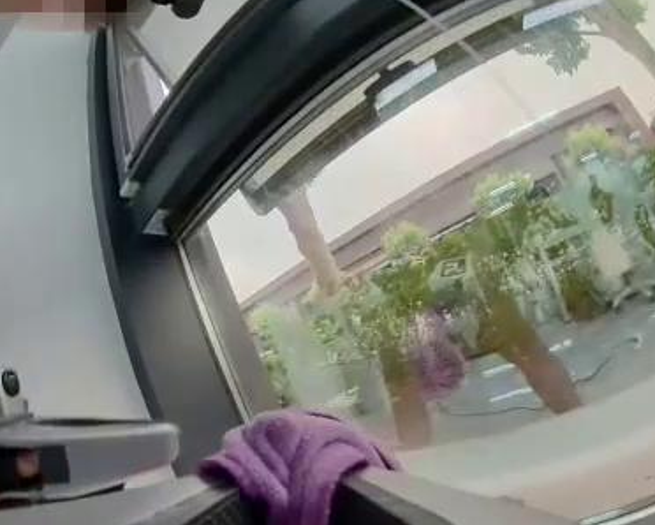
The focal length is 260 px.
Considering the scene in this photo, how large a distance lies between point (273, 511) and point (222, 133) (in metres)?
0.360

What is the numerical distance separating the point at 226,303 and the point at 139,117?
41.9 cm

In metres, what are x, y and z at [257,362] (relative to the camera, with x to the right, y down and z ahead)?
(-0.102, 0.145, 0.362)

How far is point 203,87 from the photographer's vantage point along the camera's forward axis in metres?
0.288

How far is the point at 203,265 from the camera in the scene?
40.6cm

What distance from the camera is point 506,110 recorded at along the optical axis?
243 millimetres

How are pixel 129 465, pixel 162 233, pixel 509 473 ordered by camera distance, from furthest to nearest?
1. pixel 162 233
2. pixel 509 473
3. pixel 129 465

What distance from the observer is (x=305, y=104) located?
0.307m

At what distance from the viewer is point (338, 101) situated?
30.9 centimetres

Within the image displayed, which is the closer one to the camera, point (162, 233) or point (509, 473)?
point (509, 473)

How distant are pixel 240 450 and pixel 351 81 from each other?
356mm

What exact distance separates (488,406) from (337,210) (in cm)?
27.8

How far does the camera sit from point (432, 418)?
0.871ft

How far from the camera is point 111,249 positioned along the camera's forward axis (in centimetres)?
31.6

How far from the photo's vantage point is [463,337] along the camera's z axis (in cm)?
26.0

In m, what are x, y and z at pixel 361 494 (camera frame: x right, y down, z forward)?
(0.012, 0.068, 0.061)

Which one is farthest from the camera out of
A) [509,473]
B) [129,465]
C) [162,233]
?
[162,233]

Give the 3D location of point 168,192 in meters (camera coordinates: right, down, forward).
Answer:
(-0.217, -0.106, 0.338)

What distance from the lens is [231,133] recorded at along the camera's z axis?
31.0 centimetres

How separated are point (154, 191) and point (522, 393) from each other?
523 millimetres

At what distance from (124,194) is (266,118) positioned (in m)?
0.252

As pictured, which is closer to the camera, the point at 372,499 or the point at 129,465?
the point at 372,499
